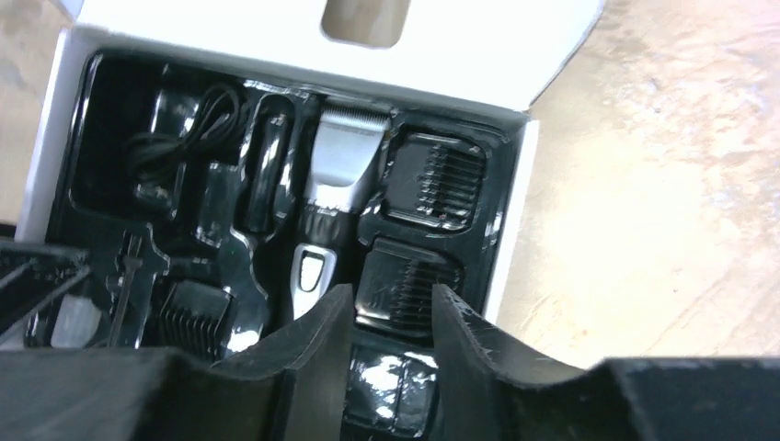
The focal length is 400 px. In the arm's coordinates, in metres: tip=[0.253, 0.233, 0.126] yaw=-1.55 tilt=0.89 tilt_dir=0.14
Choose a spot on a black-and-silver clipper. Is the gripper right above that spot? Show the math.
Black-and-silver clipper: at (353, 129)
Where the gripper would land: (412, 282)
Offset right in the image ~ -0.034 m
Offset up in the image ~ 0.088 m
Image right, in the arm's axes = (cos(yaw), sin(yaw)) = (cos(-1.55), sin(-1.55)) = (0.021, -1.000)
Image up, in the arm's axes = (-sin(yaw), cos(yaw)) = (1.000, 0.021)
Move = offset right * image right + offset up * image up = -0.034 * (0.021, -1.000) + 0.088 * (1.000, 0.021) = (0.087, 0.036) m
Goal = tip + move = (0.253, 0.233) + (0.087, 0.036) = (0.340, 0.269) m
Length of the move = sqrt(0.087**2 + 0.036**2) = 0.094 m
Lined up (within 0.02 m)? 0.094 >= 0.02, so no
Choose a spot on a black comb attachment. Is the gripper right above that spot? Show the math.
Black comb attachment: at (193, 312)
Where the gripper would land: (412, 282)
Offset right in the image ~ -0.131 m
Offset up in the image ~ -0.020 m
Image right, in the arm's axes = (cos(yaw), sin(yaw)) = (cos(-1.55), sin(-1.55)) = (0.021, -1.000)
Image up, in the arm's axes = (-sin(yaw), cos(yaw)) = (1.000, 0.021)
Move = offset right * image right + offset up * image up = -0.131 * (0.021, -1.000) + (-0.020) * (1.000, 0.021) = (-0.023, 0.131) m
Goal = tip + move = (0.253, 0.233) + (-0.023, 0.131) = (0.230, 0.364) m
Length of the move = sqrt((-0.023)**2 + 0.131**2) = 0.133 m
Lined up (within 0.02 m)? 0.133 >= 0.02, so no
